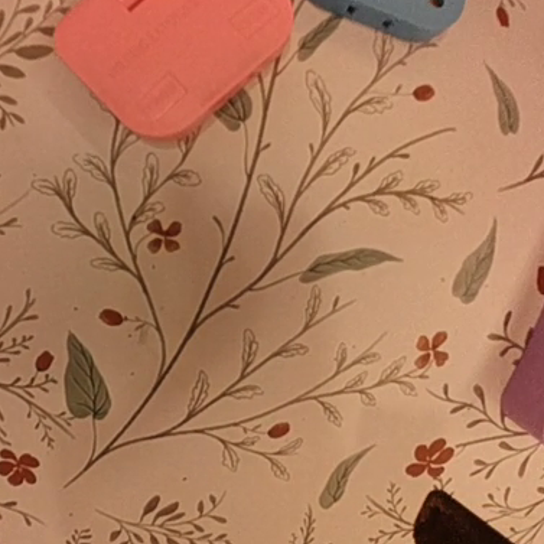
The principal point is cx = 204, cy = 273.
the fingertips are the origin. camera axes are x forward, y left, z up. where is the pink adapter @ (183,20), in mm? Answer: 41, 6, 128
